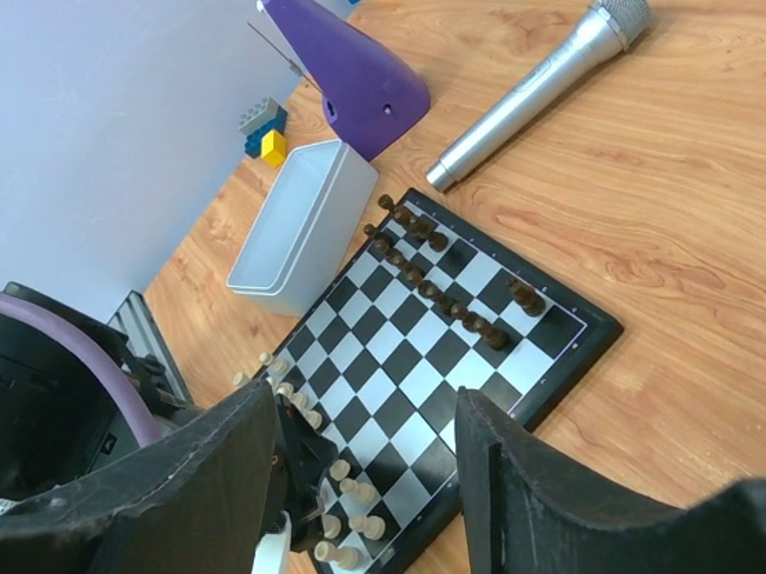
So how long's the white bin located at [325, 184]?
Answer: ~193 millimeters
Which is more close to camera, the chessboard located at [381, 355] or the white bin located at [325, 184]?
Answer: the chessboard
